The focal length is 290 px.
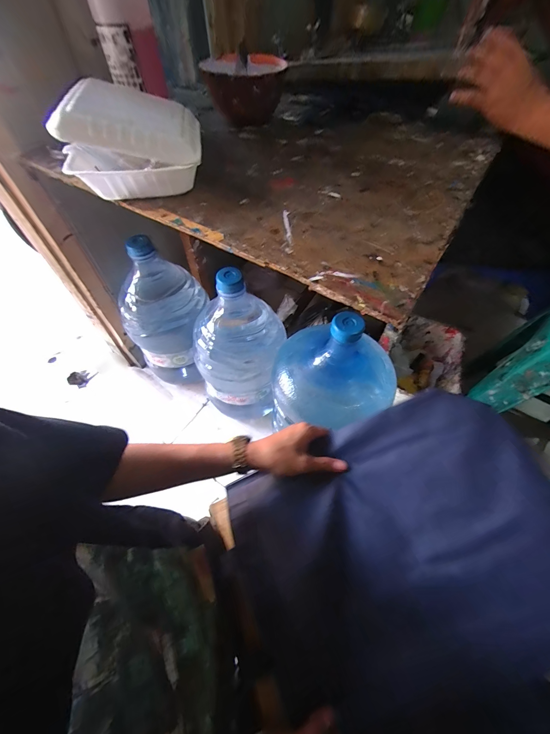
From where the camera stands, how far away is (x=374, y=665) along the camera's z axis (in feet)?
1.107

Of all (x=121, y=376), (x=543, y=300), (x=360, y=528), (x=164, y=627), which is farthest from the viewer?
(x=121, y=376)

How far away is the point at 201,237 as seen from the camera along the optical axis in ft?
1.312

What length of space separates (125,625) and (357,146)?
76.8cm

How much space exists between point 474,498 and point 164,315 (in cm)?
73.0

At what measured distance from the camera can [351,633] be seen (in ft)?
1.179

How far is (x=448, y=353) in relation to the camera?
2.874 feet

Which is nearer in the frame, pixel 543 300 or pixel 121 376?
pixel 543 300

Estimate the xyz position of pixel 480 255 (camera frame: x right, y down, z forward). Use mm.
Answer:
(538, -291, 764)

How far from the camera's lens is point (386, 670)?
1.086 feet

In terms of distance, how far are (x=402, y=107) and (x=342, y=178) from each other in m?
0.442

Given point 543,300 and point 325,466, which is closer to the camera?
point 325,466

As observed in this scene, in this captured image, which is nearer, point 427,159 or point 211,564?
point 211,564

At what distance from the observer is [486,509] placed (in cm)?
34.5

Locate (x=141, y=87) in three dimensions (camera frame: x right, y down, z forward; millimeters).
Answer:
(-218, -455, 474)

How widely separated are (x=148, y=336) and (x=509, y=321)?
1313mm

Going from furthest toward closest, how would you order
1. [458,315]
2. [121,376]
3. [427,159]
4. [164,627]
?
1. [458,315]
2. [121,376]
3. [427,159]
4. [164,627]

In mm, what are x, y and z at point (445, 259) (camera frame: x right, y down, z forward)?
(464, -294, 795)

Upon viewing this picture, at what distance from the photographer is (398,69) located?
0.671 m

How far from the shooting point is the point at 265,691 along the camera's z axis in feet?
1.157

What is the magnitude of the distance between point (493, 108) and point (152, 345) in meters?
0.903

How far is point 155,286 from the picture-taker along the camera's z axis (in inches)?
29.76

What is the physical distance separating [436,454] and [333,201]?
395 millimetres
